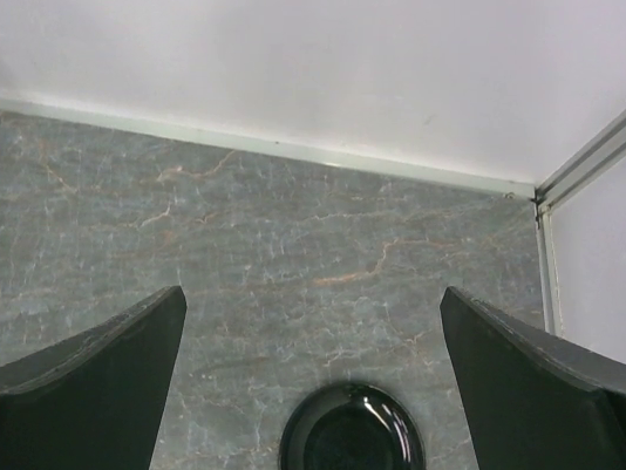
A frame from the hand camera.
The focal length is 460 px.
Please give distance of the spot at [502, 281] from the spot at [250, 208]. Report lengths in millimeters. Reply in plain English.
The estimated distance from the spot at [250, 208] to the spot at [502, 281] is 334 mm.
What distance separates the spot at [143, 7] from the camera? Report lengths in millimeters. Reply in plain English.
The spot at [143, 7] lies at roughly 466 mm from the camera.
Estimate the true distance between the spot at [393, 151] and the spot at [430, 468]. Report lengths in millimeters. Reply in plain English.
The segment joining the spot at [393, 151] and the spot at [430, 468] has a length of 389 mm.
